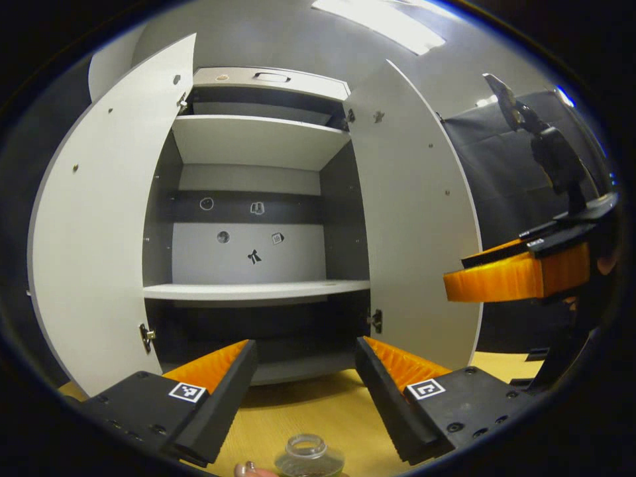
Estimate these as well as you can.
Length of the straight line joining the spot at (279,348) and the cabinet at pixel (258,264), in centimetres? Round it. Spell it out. twenty-nine centimetres
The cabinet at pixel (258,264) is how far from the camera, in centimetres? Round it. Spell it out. sixty-four centimetres
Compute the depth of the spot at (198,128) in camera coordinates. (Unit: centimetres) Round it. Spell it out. forty-two centimetres
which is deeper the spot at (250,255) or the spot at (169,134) the spot at (250,255)
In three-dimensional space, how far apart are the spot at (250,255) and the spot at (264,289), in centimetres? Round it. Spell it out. twenty-eight centimetres
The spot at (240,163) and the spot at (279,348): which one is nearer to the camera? the spot at (279,348)
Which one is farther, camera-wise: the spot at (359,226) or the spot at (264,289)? the spot at (359,226)
